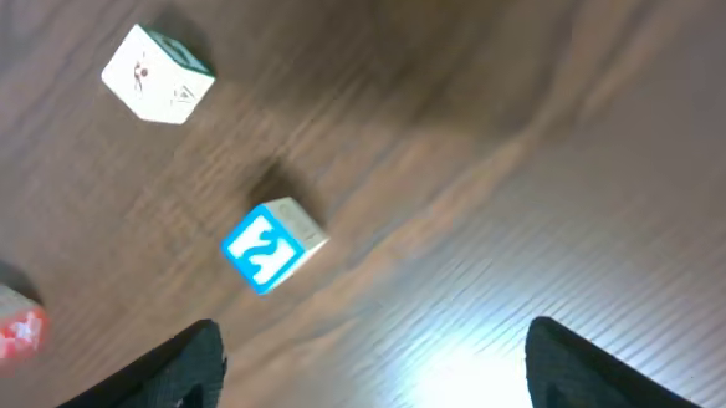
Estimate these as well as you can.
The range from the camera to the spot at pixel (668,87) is 159 mm.
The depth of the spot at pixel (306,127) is 196 mm.
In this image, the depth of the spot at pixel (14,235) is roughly 246 mm.
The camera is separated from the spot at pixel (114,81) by 183 mm.
